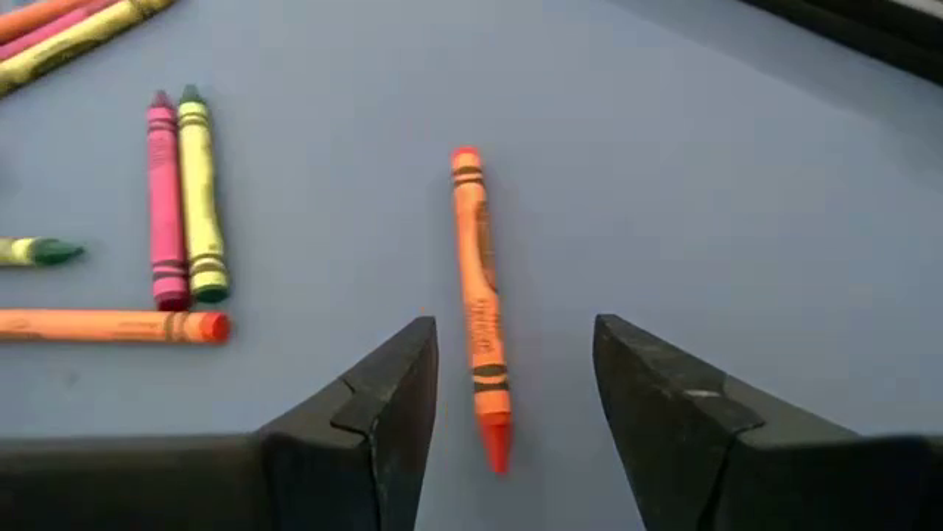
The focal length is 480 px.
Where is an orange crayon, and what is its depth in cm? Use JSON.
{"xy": [476, 255], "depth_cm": 13.0}
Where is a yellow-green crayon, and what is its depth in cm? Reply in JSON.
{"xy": [204, 236], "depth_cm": 14.1}
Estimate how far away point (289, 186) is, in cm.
15.6
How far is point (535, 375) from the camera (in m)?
0.121
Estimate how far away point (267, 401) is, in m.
0.125
